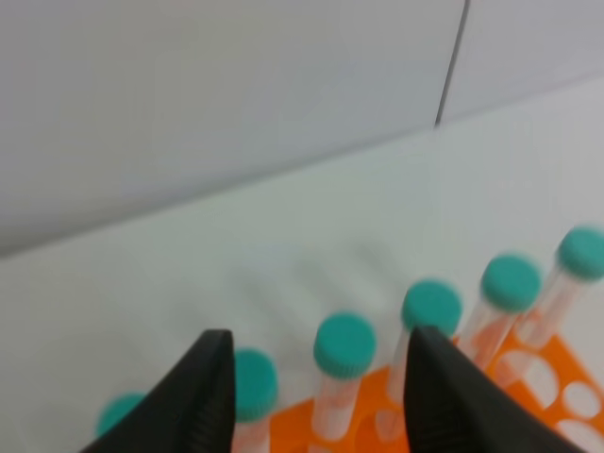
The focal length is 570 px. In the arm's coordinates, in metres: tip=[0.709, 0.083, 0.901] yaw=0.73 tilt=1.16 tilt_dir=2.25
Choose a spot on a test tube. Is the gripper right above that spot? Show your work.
Test tube: at (342, 372)
Spot straight below the gripper: below the image
Error right in the image ≈ 0.015 m
Error up in the image ≈ 0.033 m
Image right, in the arm's axes = (cos(yaw), sin(yaw)) = (cos(0.73), sin(0.73)) = (0.745, 0.667)
Image up, in the arm's axes = (-sin(yaw), cos(yaw)) = (-0.667, 0.745)
Move = error right · image right + error up · image up = 0.015 · (0.745, 0.667) + 0.033 · (-0.667, 0.745) = (-0.011, 0.035) m
Goal = tip + move = (0.709, 0.083) + (-0.011, 0.035) = (0.698, 0.118) m
Length of the move = √((-0.011)² + 0.035²) = 0.037 m
Lined up (within 0.02 m)? 0.037 ≥ 0.02, so no
